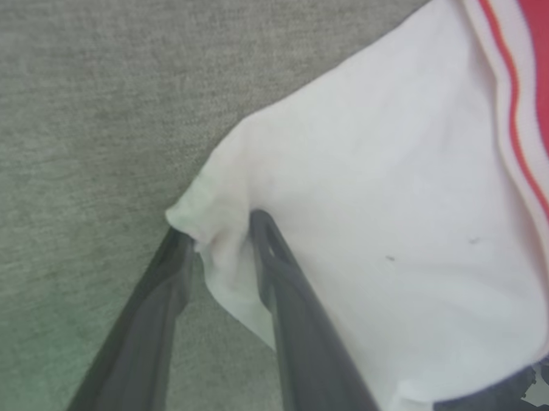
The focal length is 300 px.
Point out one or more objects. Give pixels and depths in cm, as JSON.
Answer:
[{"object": "white sleeve", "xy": [397, 190], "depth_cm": 11.3}]

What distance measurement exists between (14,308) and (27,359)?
0.065 ft

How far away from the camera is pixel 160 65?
0.077 meters

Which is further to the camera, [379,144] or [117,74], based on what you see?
[379,144]

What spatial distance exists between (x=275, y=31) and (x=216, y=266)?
73 mm

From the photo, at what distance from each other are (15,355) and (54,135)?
0.236ft

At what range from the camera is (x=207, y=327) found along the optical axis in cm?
10.6

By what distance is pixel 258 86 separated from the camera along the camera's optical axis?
88 millimetres

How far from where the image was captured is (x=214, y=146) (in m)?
0.088

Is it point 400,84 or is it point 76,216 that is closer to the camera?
point 76,216

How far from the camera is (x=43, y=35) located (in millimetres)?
66

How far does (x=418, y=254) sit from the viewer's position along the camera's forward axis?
0.116m

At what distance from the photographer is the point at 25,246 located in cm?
7.6

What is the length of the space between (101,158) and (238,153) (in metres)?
0.039

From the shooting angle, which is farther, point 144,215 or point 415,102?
point 415,102

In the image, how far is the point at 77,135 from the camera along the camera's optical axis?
0.074m

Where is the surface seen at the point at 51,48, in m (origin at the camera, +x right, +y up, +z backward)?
(-0.057, 0.040, -0.067)

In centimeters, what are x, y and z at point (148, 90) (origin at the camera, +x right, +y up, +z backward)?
(-3.5, 3.2, -7.8)
